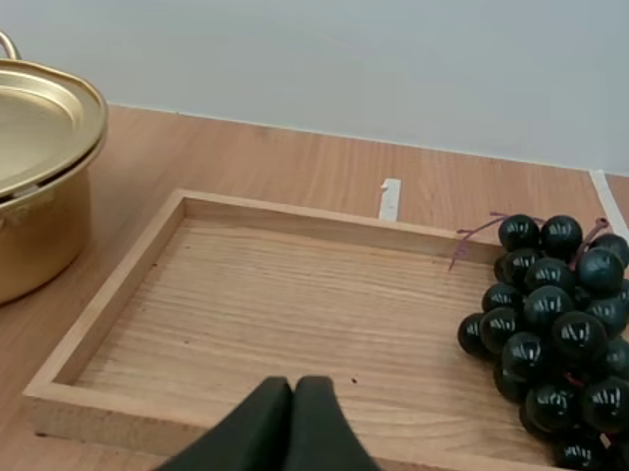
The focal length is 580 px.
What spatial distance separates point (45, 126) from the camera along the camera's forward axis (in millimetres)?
316

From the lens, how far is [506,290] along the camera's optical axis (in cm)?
27.4

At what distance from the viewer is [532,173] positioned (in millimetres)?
452

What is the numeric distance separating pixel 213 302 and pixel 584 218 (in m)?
0.268

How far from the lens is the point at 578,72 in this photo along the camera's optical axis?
0.419 meters

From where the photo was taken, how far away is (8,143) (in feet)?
0.969

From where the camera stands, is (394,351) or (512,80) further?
(512,80)

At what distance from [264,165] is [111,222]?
0.119 m

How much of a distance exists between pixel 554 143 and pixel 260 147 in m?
0.234

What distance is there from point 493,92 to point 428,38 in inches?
2.57

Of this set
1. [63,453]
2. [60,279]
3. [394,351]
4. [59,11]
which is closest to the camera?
[63,453]

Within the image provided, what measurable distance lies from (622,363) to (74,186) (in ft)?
0.879

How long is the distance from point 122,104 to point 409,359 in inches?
13.91

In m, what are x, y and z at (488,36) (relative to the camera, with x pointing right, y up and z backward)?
(0.127, 0.145, -0.417)

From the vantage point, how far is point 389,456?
0.216 meters

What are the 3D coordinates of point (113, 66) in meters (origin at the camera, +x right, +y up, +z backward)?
(-0.162, 0.137, -0.487)

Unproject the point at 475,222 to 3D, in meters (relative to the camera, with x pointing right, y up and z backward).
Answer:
(0.110, 0.009, -0.392)

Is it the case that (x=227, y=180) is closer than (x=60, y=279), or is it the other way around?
(x=60, y=279)

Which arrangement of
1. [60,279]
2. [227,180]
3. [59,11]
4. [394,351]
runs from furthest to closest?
[59,11]
[227,180]
[60,279]
[394,351]

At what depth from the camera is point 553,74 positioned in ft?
1.388

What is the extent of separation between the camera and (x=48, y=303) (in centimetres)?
31.0

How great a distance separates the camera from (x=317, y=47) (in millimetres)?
445

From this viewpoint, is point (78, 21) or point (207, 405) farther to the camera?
point (78, 21)
